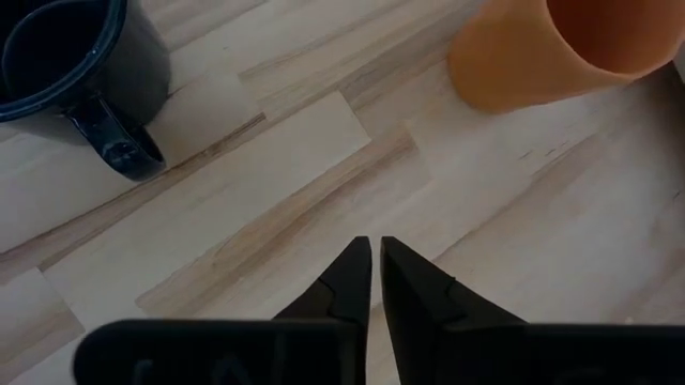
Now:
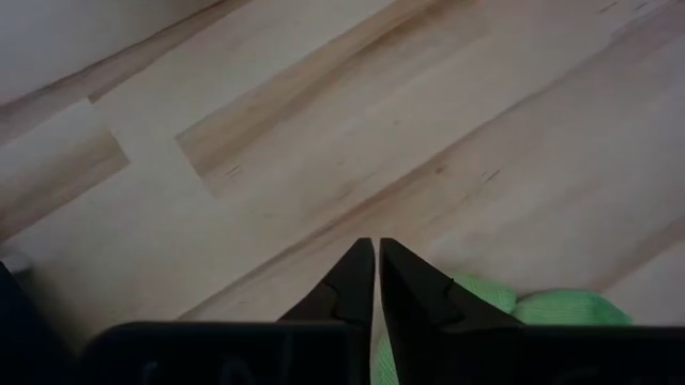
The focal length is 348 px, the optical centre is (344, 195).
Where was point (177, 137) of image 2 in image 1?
[137, 300]
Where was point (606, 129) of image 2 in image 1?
[535, 256]
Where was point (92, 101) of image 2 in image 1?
[42, 270]
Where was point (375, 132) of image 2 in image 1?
hidden
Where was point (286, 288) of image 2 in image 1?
out of view
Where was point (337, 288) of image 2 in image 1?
on the gripper
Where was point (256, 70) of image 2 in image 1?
[218, 227]
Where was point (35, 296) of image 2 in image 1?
out of view
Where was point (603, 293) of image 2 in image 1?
out of view
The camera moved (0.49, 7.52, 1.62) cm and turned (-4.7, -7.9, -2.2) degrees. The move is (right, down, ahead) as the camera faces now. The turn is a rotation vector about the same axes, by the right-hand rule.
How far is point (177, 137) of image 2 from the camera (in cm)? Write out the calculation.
Same point in image 1: (137, 300)
Lens distortion: small
Without the rotation = (137, 300) rotated by (4.7, 7.9, 2.2) degrees = (198, 257)
Disparity in y = 257 - 137 = 120 px
Pixels from centre = 257 - 195 = 62 px
Depth = (focal length × move down - pixels from centre × move ahead) / disparity = (348 × 7.52 - 62 × 1.62) / 120 = (2616.96 - 100.44) / 120 = 2516.52 / 120 = 21.0 cm
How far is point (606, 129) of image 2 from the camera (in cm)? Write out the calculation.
Same point in image 1: (535, 256)
Lens distortion: small
Without the rotation = (535, 256) rotated by (4.7, 7.9, 2.2) degrees = (598, 240)
Disparity in y = 240 - 129 = 111 px
Pixels from centre = 240 - 195 = 45 px
Depth = (focal length × move down - pixels from centre × move ahead) / disparity = (348 × 7.52 - 45 × 1.62) / 111 = (2616.96 - 72.9) / 111 = 2544.06 / 111 = 22.9 cm
